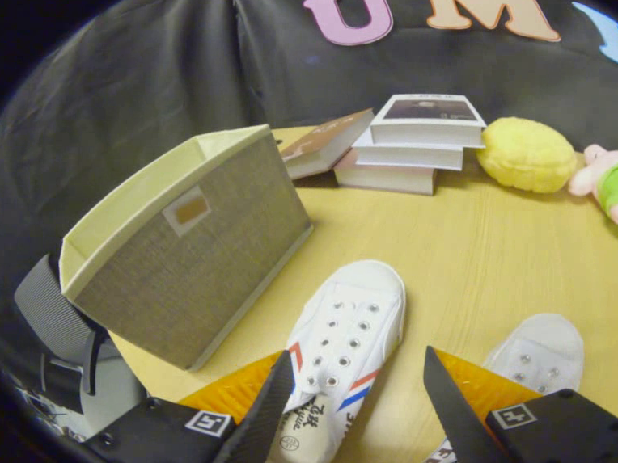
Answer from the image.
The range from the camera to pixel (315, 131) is 61.0cm.
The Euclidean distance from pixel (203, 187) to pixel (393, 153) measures 26.6cm.
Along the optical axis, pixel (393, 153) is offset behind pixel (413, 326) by 14.2cm.
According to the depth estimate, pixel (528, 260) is 21.5cm from the camera.
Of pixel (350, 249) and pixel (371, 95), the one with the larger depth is pixel (371, 95).
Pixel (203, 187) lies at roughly 22.8cm from the camera.
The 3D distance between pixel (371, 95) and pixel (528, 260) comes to 76.7cm.
